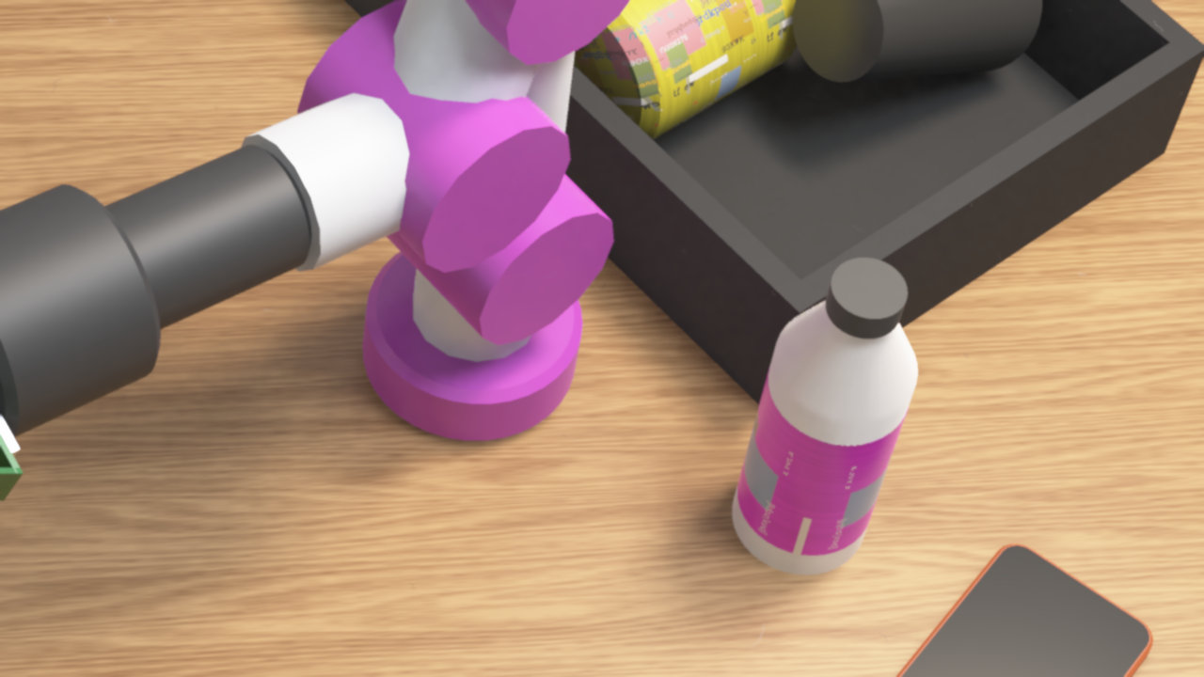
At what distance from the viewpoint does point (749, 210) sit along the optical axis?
1.416 meters

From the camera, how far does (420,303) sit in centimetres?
130.0

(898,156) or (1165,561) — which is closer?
(1165,561)

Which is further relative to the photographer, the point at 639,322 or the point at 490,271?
the point at 639,322

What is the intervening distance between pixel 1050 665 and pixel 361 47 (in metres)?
0.391

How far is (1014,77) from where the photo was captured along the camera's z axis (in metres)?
1.487

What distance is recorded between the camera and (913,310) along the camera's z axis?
138.4 centimetres

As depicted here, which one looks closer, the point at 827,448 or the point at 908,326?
the point at 827,448

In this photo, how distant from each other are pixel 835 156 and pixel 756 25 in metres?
0.081

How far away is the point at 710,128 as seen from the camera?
4.737 feet

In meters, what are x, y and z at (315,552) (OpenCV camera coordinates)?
(-0.119, 0.089, 1.281)

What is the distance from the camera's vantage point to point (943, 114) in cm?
146.7

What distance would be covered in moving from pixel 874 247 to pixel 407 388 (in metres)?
0.208

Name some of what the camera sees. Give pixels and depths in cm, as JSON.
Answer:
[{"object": "bottle", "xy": [827, 423], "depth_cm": 121.7}]

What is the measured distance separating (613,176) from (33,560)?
302 millimetres

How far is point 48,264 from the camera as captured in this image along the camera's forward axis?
1050 mm

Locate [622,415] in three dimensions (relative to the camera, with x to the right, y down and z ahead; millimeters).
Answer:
(9, 33, 1342)

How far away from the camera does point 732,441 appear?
1.340 meters
